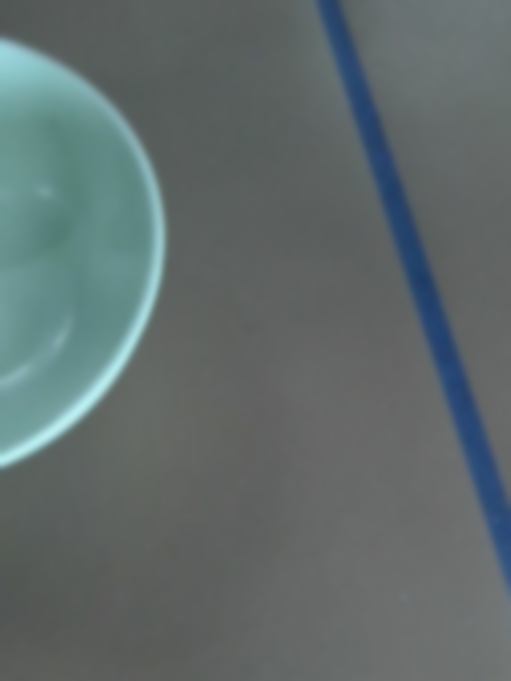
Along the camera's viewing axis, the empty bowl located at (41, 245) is 0.225 m out.
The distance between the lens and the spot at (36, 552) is 0.208 m.
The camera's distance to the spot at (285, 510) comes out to 0.218 m.
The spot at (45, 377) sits 0.214 m from the camera.
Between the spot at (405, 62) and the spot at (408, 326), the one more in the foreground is the spot at (408, 326).
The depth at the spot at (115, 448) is 0.221 m.
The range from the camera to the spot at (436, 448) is 0.230 m.
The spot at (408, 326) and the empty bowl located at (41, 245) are 0.132 m apart.
